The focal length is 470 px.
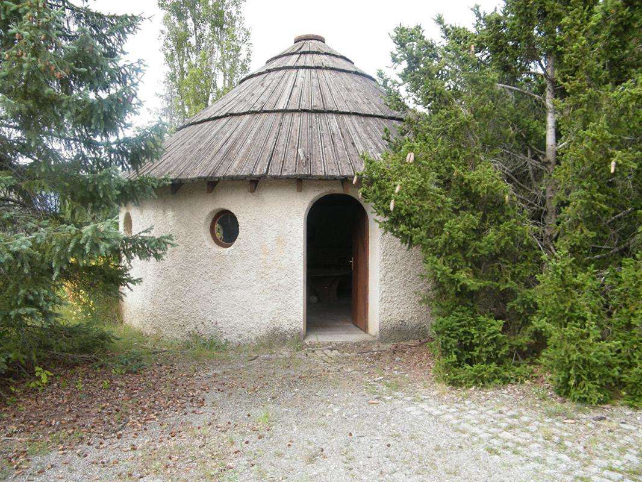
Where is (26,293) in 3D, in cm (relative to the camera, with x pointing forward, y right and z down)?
(432, -273, 49)

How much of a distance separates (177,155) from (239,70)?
10.4 metres

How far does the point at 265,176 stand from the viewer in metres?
7.11

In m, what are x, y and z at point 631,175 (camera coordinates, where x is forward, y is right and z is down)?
(4.78, 3.18, -0.68)

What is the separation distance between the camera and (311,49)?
36.3 feet

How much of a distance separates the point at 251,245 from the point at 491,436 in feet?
15.4

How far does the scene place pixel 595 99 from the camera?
483 centimetres

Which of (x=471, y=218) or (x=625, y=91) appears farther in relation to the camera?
(x=471, y=218)

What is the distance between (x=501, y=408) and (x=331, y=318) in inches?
208

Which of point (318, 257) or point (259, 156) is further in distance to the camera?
point (318, 257)

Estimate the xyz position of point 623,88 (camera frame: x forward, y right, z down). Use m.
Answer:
(4.58, 2.97, -1.49)

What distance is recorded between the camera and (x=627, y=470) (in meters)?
3.50

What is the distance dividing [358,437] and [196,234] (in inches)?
193

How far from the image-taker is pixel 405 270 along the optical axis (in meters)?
7.68

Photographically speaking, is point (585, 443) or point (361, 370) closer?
point (585, 443)

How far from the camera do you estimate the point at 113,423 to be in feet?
15.3

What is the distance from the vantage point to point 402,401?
5.19m

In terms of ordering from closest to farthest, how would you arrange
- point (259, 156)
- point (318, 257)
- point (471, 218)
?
point (471, 218) → point (259, 156) → point (318, 257)

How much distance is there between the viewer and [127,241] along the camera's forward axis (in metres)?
5.19

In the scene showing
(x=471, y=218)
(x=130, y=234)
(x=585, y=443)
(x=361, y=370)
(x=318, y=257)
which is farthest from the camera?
(x=318, y=257)

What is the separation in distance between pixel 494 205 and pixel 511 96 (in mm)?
1636

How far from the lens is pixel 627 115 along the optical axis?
14.6 feet

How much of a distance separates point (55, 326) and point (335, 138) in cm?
508
